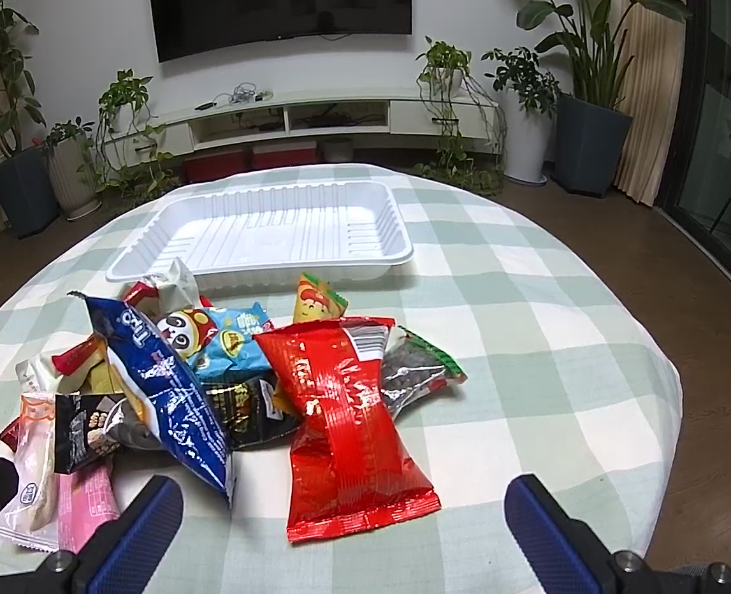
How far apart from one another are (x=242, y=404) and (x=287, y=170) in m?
0.508

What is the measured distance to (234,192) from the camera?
473mm

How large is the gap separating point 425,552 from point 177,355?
0.157 meters

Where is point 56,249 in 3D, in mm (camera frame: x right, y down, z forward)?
(-1646, -342, 1612)

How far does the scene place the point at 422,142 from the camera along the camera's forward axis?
2214mm

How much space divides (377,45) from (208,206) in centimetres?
194.6

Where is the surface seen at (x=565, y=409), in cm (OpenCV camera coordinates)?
(13.4, 6.9, 22.5)

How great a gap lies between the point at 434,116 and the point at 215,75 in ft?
4.069

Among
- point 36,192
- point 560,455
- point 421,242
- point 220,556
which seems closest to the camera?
point 220,556

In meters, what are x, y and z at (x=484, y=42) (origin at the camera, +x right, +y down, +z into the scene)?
(0.677, -1.480, 1.802)

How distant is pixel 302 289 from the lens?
0.918 feet

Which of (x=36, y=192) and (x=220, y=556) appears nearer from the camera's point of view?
(x=220, y=556)

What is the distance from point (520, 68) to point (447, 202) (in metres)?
1.755

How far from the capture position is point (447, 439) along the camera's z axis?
0.212m

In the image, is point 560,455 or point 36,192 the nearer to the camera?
point 560,455

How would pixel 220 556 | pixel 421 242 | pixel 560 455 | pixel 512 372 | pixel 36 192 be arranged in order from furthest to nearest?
pixel 36 192 → pixel 421 242 → pixel 512 372 → pixel 560 455 → pixel 220 556

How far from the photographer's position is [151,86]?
181.6 cm

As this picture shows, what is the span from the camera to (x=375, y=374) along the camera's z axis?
186mm

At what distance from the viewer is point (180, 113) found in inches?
73.63

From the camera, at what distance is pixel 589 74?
1622mm

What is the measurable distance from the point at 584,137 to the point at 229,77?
1959 mm

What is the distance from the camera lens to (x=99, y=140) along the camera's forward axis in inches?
68.38

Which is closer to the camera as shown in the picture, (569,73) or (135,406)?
(135,406)
